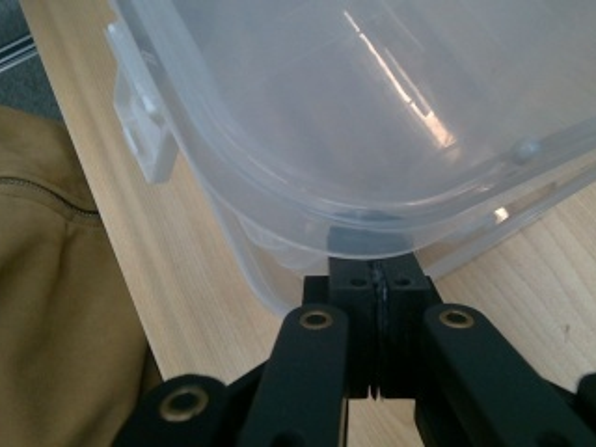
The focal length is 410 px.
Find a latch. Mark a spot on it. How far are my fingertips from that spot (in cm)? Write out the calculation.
Where the fingertips would meet: pixel (361, 247), depth ≈ 11.2 cm
Latch: pixel (140, 140), depth ≈ 22.8 cm
Forward = object depth − fingertip depth = 22.8 − 11.2 = 11.6 cm
Right of the fingertips ≈ -11.5 cm
Down from the fingertips ≈ -5.3 cm
Distance = √(forward² + right² + down²) = √(11.6² + (-11.5)² + (-5.3)²) = 17.2 cm
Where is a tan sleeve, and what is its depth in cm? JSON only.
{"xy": [19, 308], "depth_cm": 22.7}
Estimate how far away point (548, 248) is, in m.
0.241
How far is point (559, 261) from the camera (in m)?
0.238
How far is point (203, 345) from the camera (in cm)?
24.8
